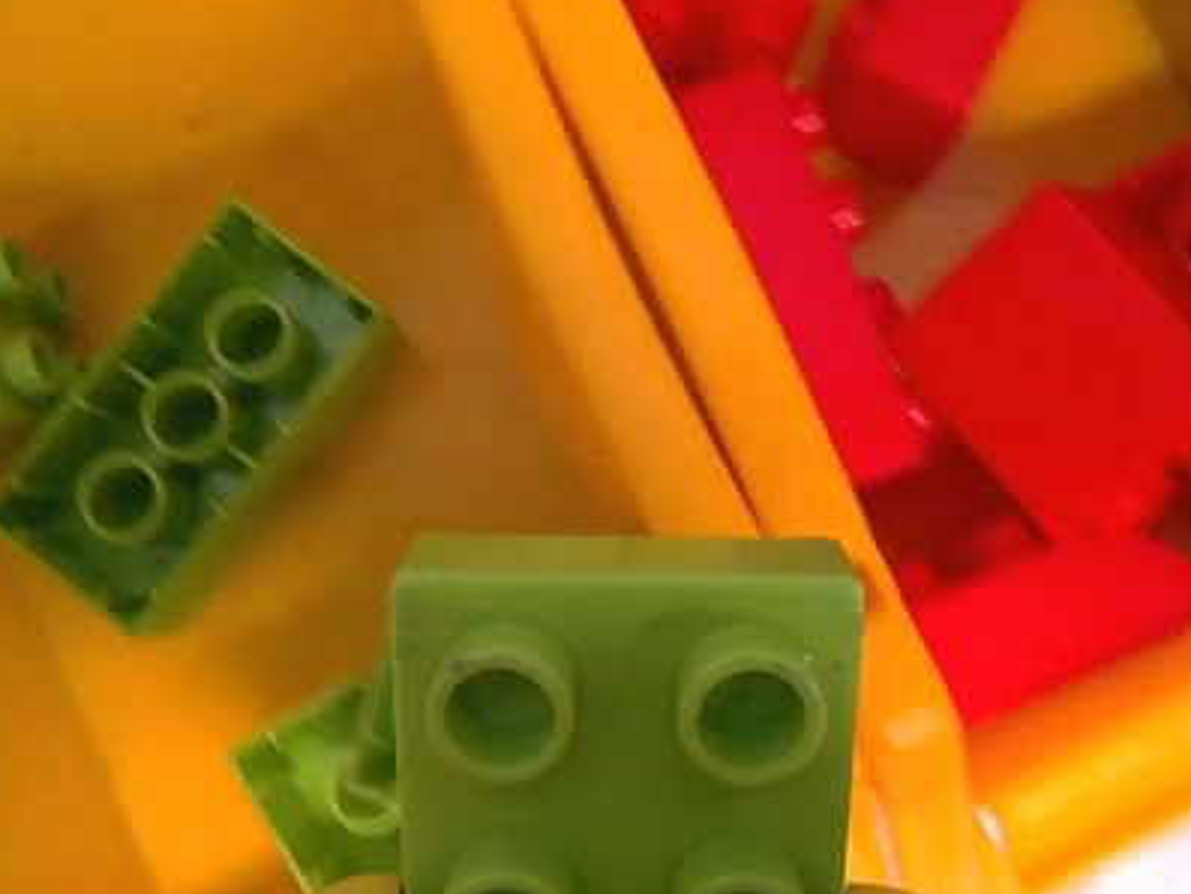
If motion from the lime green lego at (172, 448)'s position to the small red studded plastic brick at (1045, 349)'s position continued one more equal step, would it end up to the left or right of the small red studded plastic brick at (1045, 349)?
Right.
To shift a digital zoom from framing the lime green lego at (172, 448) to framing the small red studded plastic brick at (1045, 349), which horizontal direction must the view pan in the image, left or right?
Right.
